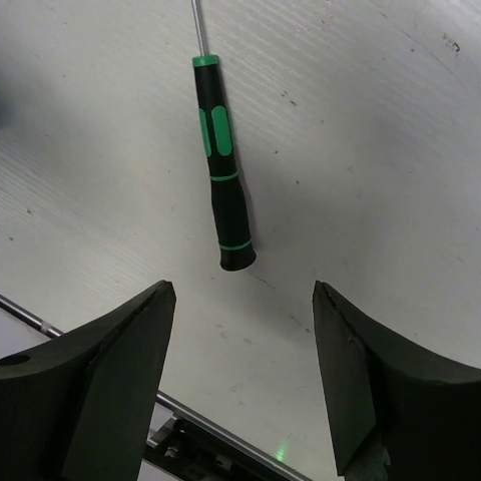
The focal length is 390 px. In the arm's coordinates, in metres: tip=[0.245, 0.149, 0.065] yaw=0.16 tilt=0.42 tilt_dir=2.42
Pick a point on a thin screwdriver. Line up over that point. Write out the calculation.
Thin screwdriver: at (235, 250)
Where the gripper would land: (278, 221)
Offset right in the picture ≈ -0.017 m
Offset up in the picture ≈ -0.010 m
Picture right, in the arm's axes = (cos(yaw), sin(yaw)) = (cos(0.16), sin(0.16)) = (0.987, 0.159)
Picture up, in the arm's axes = (-sin(yaw), cos(yaw)) = (-0.159, 0.987)
Move = offset right · picture right + offset up · picture up = -0.017 · (0.987, 0.159) + (-0.010) · (-0.159, 0.987) = (-0.015, -0.013) m
Goal = tip + move = (0.245, 0.149) + (-0.015, -0.013) = (0.230, 0.136) m
Length of the move = √((-0.015)² + (-0.013)²) = 0.01985 m
Lined up before moving (within 0.02 m)? 0.01985 < 0.02, so yes
